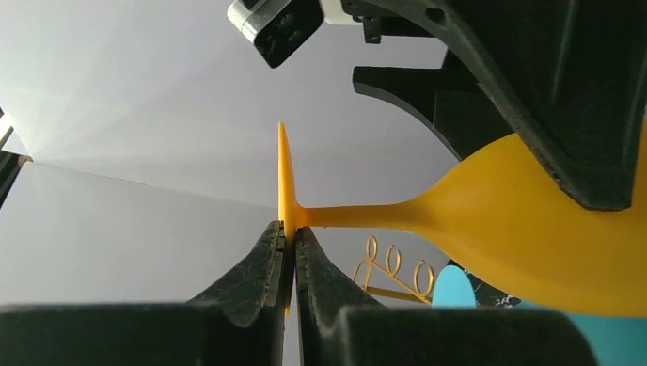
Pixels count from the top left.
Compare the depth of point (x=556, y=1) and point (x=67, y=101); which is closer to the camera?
Point (x=556, y=1).

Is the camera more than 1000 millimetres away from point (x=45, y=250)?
No.

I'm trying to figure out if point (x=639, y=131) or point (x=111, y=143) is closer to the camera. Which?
Point (x=639, y=131).

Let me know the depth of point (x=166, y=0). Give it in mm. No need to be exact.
About 499 millimetres.

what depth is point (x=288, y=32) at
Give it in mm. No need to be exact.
About 204 millimetres.

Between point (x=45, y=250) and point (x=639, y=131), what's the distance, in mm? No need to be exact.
About 865 millimetres.

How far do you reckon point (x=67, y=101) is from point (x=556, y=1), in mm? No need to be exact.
About 716 millimetres.

